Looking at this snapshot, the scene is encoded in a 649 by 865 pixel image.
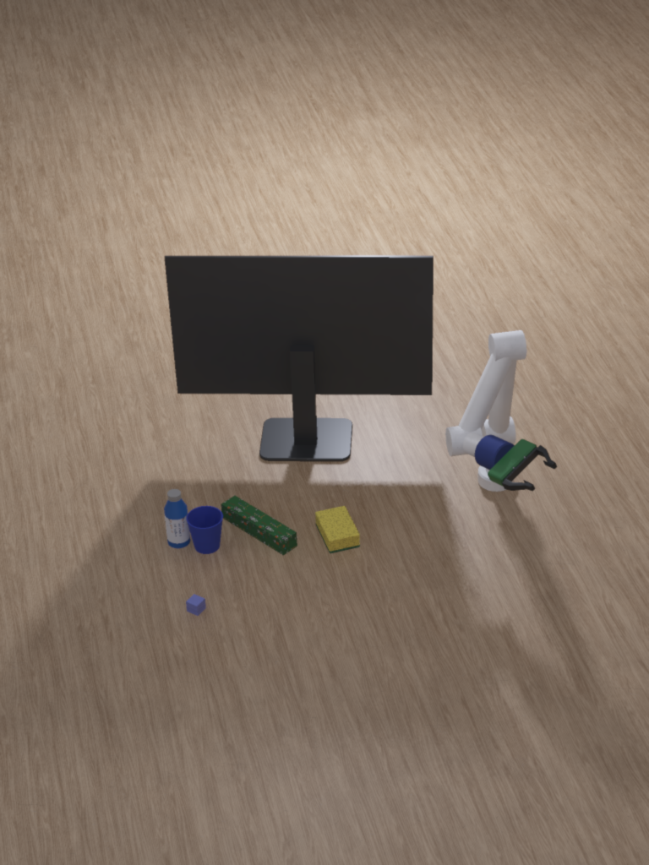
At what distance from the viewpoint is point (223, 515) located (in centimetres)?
385.6

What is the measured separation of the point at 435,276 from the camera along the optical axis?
4.71 m

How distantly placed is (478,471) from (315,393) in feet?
1.41

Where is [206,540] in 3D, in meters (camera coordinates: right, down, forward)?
(-0.261, 0.238, 3.730)

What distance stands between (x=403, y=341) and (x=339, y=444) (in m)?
0.32

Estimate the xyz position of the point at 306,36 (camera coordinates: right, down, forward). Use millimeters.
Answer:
(-66, -1434, 6103)

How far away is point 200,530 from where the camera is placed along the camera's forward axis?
3707 mm

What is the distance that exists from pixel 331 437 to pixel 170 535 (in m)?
0.53

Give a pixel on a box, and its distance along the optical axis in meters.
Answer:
(259, 524), 3.774 meters

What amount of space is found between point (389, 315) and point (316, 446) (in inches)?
15.57

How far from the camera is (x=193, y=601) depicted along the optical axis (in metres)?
3.59

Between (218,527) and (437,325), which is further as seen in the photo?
(437,325)

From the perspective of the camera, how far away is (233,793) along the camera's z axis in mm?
3190

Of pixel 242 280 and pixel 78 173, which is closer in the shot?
pixel 242 280

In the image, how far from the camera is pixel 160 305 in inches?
182.20

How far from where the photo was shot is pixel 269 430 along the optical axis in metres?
4.12

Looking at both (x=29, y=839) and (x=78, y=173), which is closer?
(x=29, y=839)

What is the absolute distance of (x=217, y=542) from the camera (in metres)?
3.75

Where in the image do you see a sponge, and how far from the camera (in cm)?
(337,530), 375.7 cm
